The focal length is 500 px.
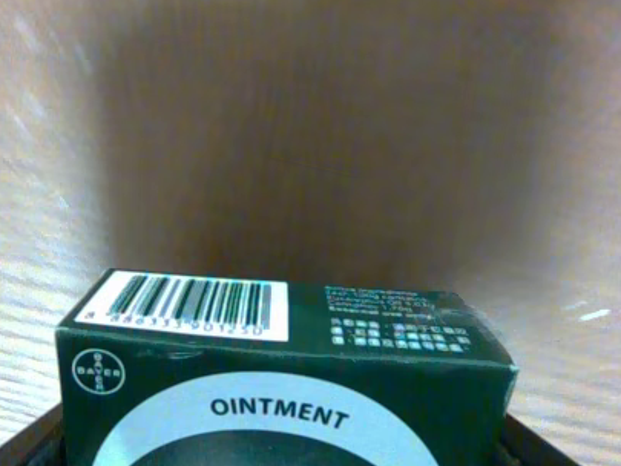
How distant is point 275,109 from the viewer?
98 millimetres

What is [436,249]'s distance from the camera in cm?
10.8

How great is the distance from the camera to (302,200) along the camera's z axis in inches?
4.08

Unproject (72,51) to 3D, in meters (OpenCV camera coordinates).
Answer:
(-0.046, -0.036, 0.093)

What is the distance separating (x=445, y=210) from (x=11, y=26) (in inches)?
3.69

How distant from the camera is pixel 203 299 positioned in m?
0.076

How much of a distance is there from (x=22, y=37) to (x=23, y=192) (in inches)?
1.22

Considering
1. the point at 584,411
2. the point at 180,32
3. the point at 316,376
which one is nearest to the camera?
the point at 316,376

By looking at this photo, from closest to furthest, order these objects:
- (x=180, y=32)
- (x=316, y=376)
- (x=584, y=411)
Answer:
(x=316, y=376)
(x=180, y=32)
(x=584, y=411)

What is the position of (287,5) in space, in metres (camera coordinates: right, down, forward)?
(-0.005, -0.043, 0.093)

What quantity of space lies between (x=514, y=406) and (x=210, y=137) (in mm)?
92

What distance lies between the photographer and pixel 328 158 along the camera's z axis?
0.334 ft

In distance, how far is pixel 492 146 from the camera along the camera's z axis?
0.103m

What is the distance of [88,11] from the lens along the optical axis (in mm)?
91

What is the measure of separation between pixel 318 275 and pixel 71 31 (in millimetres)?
70

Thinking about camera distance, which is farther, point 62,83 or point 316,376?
point 62,83

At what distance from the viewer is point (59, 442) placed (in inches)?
2.77

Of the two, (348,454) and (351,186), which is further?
(351,186)

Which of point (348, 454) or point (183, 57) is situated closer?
point (348, 454)

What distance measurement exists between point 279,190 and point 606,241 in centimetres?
6.9

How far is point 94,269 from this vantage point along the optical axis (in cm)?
10.6

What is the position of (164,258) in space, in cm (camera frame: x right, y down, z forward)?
(-3.2, 0.6, 10.6)

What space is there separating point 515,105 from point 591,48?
1.6cm
